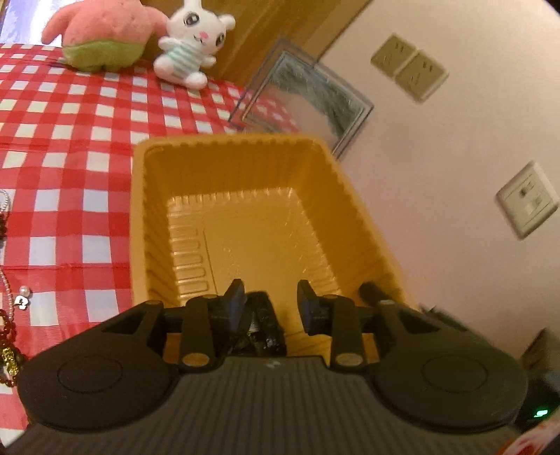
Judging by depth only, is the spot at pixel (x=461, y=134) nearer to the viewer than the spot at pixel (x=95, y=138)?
no
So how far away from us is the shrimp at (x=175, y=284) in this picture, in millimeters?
not found
